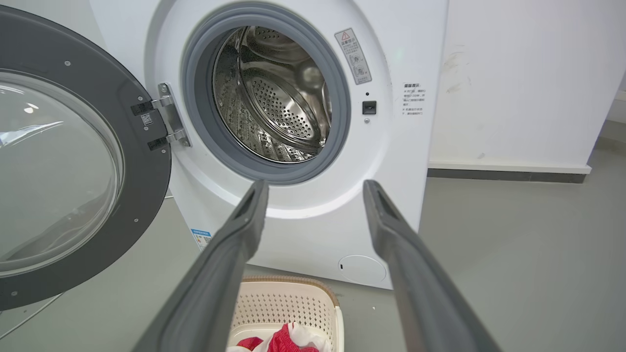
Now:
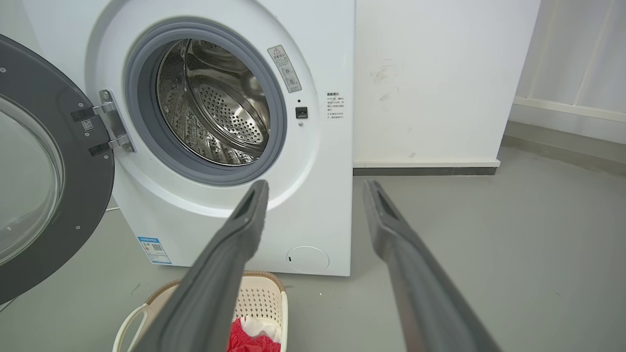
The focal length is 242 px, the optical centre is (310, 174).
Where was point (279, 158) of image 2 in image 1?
[340, 157]
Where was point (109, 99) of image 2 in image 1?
[167, 92]
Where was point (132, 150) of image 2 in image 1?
[188, 145]
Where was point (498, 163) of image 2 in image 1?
[588, 169]
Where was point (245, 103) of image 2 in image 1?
[297, 96]
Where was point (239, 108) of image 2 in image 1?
[291, 102]
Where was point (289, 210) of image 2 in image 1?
[345, 216]
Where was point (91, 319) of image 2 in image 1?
[146, 304]
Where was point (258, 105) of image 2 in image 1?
[311, 99]
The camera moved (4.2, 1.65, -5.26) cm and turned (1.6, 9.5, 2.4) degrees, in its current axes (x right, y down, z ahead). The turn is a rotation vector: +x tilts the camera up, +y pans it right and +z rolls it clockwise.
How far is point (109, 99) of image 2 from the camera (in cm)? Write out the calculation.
Match in image 1: (167, 92)
Lens distortion: small
With the camera's turn undone = (167, 92) rotated by (-1.6, -9.5, -2.4) degrees = (104, 97)
Parallax in x = 104 - 109 = -5 px, too small to triangulate
Depth ≈ 50.1 cm
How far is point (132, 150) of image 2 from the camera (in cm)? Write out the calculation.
Match in image 1: (188, 145)
Lens distortion: small
With the camera's turn undone = (188, 145) rotated by (-1.6, -9.5, -2.4) degrees = (132, 156)
Parallax in y = 156 - 150 = 6 px, too small to triangulate
Depth ≈ 55.9 cm
